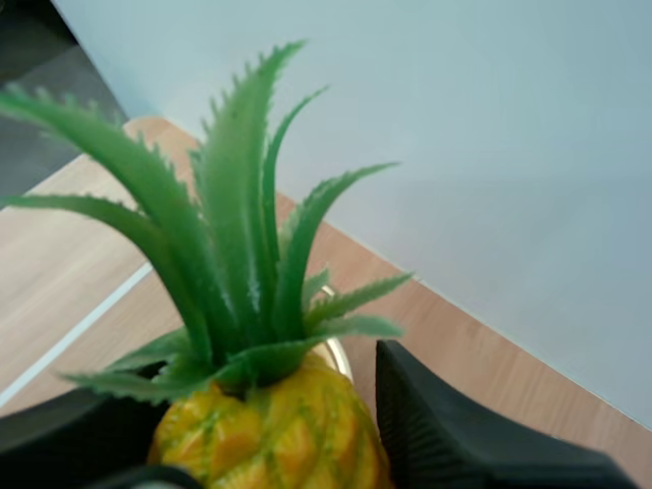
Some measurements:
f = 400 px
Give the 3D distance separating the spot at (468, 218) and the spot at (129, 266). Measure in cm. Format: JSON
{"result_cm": 39.8}
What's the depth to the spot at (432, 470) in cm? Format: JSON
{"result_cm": 7.0}
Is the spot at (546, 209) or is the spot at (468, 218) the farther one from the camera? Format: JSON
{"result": "spot at (468, 218)"}
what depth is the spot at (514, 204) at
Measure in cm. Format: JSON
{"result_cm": 26.7}
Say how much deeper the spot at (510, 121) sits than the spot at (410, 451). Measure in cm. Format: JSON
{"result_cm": 13.8}
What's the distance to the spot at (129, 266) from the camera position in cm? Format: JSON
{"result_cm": 48.4}
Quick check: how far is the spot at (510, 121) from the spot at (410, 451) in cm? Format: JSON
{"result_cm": 19.9}
